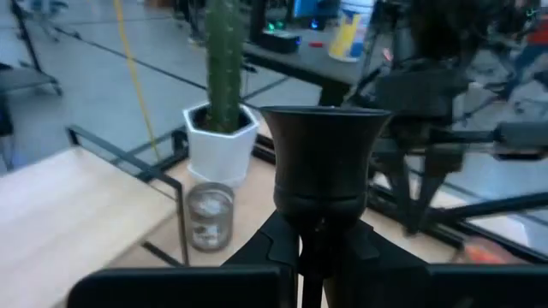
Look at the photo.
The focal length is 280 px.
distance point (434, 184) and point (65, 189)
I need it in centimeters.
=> 39.1
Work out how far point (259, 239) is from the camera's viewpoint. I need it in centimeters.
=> 7.0
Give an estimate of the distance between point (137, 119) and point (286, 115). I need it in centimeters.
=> 272.7
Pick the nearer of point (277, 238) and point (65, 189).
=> point (277, 238)
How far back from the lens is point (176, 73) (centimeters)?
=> 350.8
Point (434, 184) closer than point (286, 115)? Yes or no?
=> No
